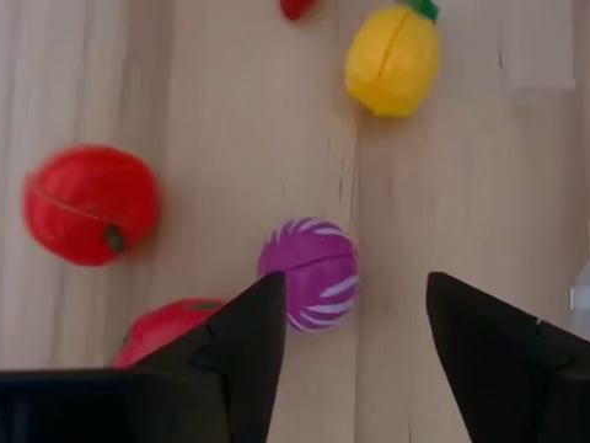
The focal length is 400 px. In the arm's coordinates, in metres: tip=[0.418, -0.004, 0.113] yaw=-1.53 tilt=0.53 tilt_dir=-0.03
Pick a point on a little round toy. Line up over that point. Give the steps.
Little round toy: at (309, 271)
Where the gripper would land: (340, 296)
Error right in the image ≈ -0.015 m
Error up in the image ≈ 0.012 m
Image right, in the arm's axes = (cos(yaw), sin(yaw)) = (cos(-1.53), sin(-1.53)) = (0.041, -0.999)
Image up, in the arm's axes = (-sin(yaw), cos(yaw)) = (0.999, 0.041)
Move = error right × image right + error up × image up = -0.015 × (0.041, -0.999) + 0.012 × (0.999, 0.041) = (0.011, 0.015) m
Target = tip + move = (0.418, -0.004) + (0.011, 0.015) = (0.429, 0.011) m
Distance to move = √(0.011² + 0.015²) = 0.019 m
Already lined up (within 0.02 m)? 0.019 < 0.02, so yes
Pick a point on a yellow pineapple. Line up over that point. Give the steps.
Yellow pineapple: at (393, 58)
Where the gripper would land: (340, 296)
Error right in the image ≈ 0.027 m
Error up in the image ≈ 0.114 m
Image right, in the arm's axes = (cos(yaw), sin(yaw)) = (cos(-1.53), sin(-1.53)) = (0.041, -0.999)
Image up, in the arm's axes = (-sin(yaw), cos(yaw)) = (0.999, 0.041)
Move = error right × image right + error up × image up = 0.027 × (0.041, -0.999) + 0.114 × (0.999, 0.041) = (0.115, -0.022) m
Target = tip + move = (0.418, -0.004) + (0.115, -0.022) = (0.533, -0.026) m
Distance to move = √(0.115² + (-0.022)²) = 0.117 m
Already lined up (within 0.02 m)? 0.117 ≥ 0.02, so no
